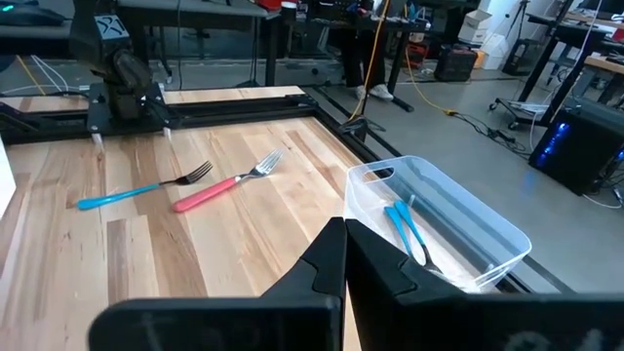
Estimate the true distance between the spot at 592,200 and the spot at 516,200. Answer in feet. Answer: 2.2
What's the range from the camera to the spot at 249,205, in feet? Answer: 1.5
Quick one: depth of the spot at 482,169, in feet? Answer: 8.2
What's the 3D distance the spot at 482,169 to the spot at 42,67, in feet? Answer: 11.4
Which is nearer in depth, the spot at 255,156 or the spot at 516,200? Answer: spot at 255,156
The spot at 592,200 farther than the spot at 78,306 by, in feet? Answer: 6.7
What distance separates the spot at 42,67 from the camera, in feet? Answer: 7.8
